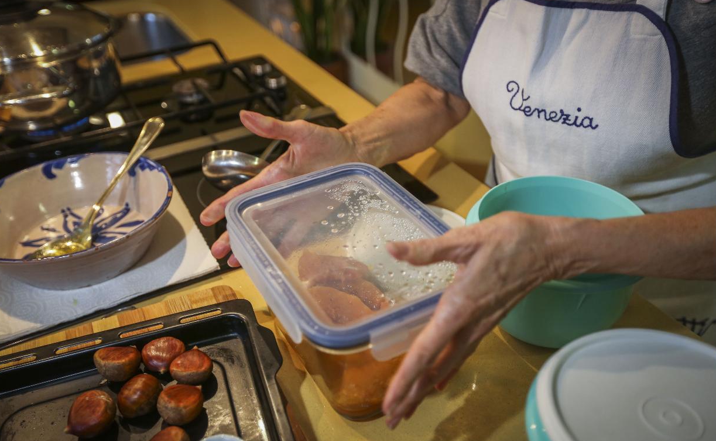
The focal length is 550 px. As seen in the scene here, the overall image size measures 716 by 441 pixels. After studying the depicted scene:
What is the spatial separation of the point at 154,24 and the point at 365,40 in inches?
38.6

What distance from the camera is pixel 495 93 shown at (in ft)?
2.88

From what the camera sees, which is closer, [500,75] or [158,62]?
[500,75]

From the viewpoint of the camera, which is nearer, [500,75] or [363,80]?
[500,75]

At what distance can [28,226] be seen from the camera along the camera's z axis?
2.85 ft

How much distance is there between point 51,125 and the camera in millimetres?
1079

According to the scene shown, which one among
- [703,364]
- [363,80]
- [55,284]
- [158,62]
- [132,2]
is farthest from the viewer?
[363,80]

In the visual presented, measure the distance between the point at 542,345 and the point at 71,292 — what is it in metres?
0.63

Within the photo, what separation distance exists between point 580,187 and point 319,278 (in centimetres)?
36

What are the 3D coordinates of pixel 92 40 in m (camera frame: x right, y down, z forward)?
(-0.51, -0.35, 1.05)

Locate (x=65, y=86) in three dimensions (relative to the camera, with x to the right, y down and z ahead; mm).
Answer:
(-558, -257, 1045)

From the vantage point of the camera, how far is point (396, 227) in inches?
22.7

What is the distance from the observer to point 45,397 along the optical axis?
0.60 meters

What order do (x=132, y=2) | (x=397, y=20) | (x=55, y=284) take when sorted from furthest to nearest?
(x=397, y=20) > (x=132, y=2) > (x=55, y=284)

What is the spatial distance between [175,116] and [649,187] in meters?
0.89

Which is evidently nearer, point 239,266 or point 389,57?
point 239,266

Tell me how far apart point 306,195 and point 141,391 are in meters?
0.27

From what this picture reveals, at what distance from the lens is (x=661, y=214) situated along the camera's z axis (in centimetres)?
53

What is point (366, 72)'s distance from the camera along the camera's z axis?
2.39 meters

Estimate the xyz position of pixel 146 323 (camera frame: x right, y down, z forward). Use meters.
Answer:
(-0.25, 0.12, 0.64)

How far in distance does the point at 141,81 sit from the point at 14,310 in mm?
768

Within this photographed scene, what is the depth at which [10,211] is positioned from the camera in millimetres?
848

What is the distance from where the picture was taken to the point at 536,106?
0.82 meters
